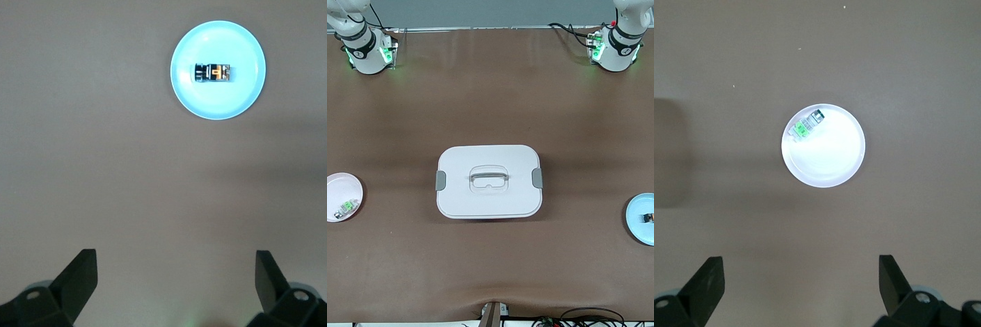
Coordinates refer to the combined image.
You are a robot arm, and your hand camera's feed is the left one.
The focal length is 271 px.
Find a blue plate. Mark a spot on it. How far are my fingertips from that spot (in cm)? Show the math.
Where the fingertips would meet: at (176, 265), depth ≈ 16.4 cm
Blue plate: at (195, 94), depth ≈ 55.2 cm
Forward = object depth - fingertip depth = 55.2 - 16.4 = 38.8 cm
Right of the fingertips ≈ 1.4 cm
Down from the fingertips ≈ -20.3 cm
Straight-line distance = sqrt(forward^2 + right^2 + down^2) = sqrt(38.8^2 + 1.4^2 + (-20.3)^2) = 43.8 cm
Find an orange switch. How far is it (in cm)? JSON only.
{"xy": [214, 71], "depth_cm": 51.0}
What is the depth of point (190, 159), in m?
0.592
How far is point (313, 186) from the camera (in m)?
0.588
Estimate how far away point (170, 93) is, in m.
0.561
